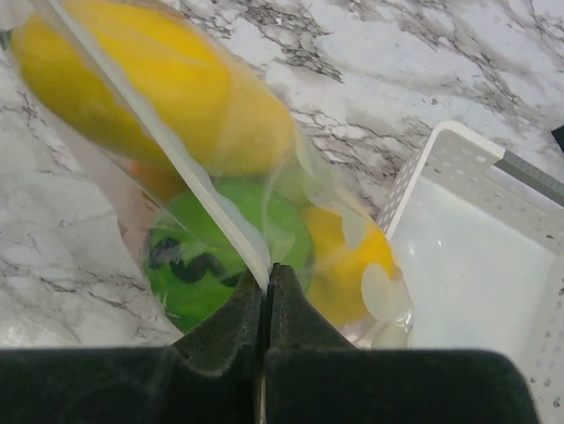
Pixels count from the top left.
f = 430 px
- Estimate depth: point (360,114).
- approx. 43.6 centimeters
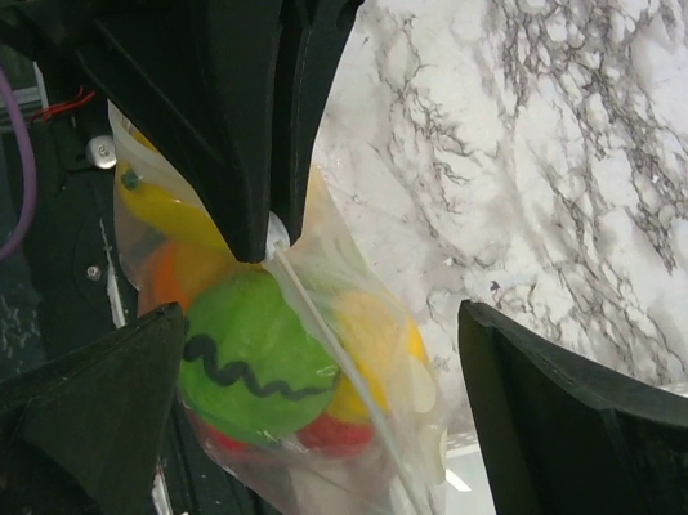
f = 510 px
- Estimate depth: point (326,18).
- approx. 11.0 centimeters
